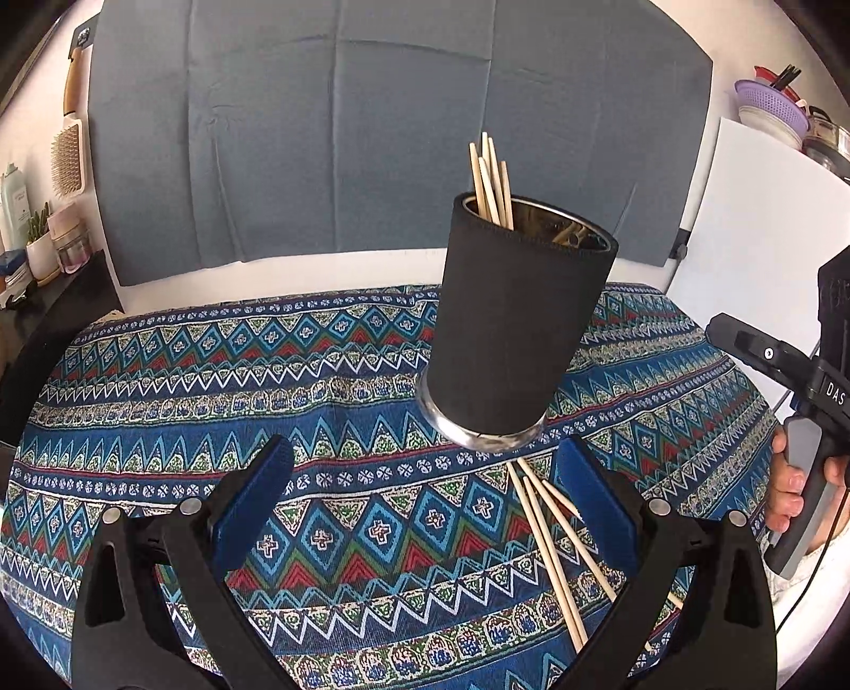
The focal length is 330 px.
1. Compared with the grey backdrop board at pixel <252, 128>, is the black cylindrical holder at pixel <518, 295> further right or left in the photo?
right
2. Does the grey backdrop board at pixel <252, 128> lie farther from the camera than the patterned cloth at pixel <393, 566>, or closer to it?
farther
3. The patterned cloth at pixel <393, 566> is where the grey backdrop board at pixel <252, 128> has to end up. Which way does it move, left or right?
right
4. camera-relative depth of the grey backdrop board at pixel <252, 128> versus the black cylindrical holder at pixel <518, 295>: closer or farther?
farther
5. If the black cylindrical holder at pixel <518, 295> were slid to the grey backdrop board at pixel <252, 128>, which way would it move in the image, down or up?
up
